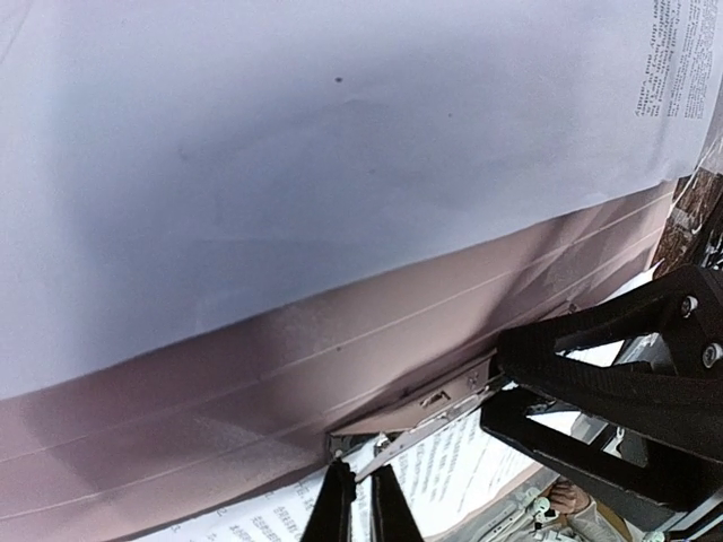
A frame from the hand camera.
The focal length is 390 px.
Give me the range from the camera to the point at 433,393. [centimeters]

Around 11.2 cm.

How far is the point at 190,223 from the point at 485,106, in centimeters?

Approximately 5.5 cm.

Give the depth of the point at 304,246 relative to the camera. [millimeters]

Approximately 61 mm.

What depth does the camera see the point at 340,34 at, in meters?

0.045 m, roughly.

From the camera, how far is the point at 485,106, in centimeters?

It's roughly 6.5 cm from the lens.

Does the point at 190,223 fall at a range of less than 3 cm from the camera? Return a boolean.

false

